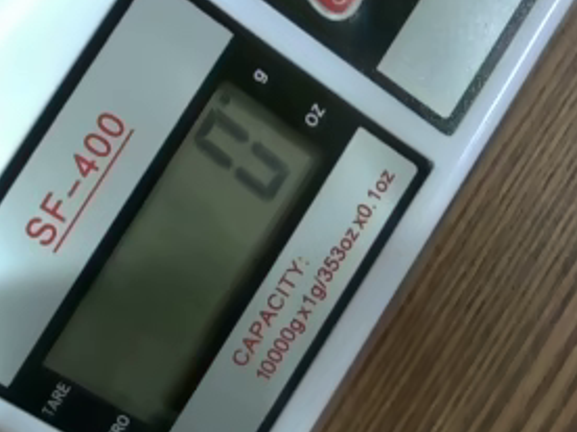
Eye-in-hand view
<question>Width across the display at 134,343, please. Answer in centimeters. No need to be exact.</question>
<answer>about 2 cm</answer>
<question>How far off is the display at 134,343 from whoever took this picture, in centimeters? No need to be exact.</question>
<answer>about 11 cm</answer>
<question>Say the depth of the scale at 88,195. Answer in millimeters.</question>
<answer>about 102 mm</answer>
